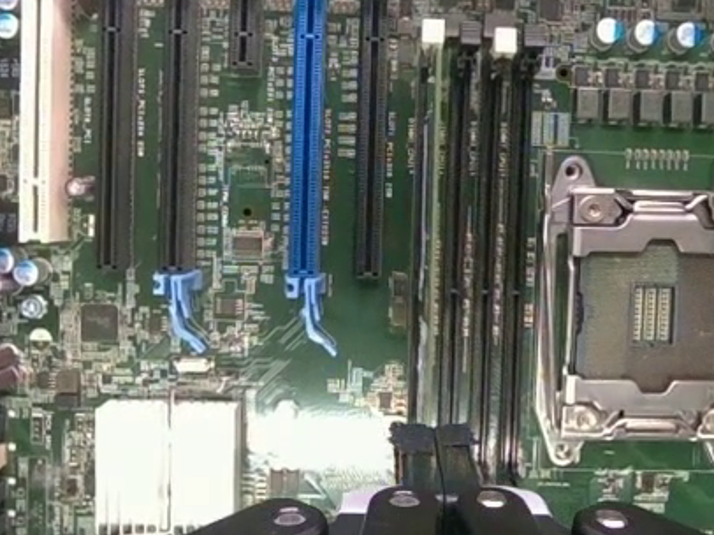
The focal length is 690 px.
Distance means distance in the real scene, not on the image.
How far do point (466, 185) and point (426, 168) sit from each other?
1.5 cm

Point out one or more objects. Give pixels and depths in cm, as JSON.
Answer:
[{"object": "motherboard", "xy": [248, 382], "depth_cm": 23.5}, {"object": "empty processor socket", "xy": [653, 312], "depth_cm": 22.7}]

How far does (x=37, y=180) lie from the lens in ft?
0.711

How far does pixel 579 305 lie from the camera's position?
0.743 feet

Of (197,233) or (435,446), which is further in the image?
(197,233)

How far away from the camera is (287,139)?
22.7 cm

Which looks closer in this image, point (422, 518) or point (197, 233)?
point (422, 518)

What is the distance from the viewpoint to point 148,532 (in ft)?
0.761

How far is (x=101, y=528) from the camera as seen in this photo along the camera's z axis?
9.36 inches

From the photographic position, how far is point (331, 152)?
0.746 feet

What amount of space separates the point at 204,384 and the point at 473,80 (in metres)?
0.134

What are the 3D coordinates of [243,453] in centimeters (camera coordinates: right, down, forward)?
(-3.7, 6.2, 23.7)

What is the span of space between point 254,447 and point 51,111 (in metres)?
0.125

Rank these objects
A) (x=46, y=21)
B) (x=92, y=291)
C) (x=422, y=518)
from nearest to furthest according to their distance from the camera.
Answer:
1. (x=422, y=518)
2. (x=46, y=21)
3. (x=92, y=291)

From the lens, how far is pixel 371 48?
218mm

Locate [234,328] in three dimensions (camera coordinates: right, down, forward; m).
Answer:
(-0.040, 0.020, 0.233)

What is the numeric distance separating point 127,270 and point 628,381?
0.169m

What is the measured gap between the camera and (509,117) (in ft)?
0.731
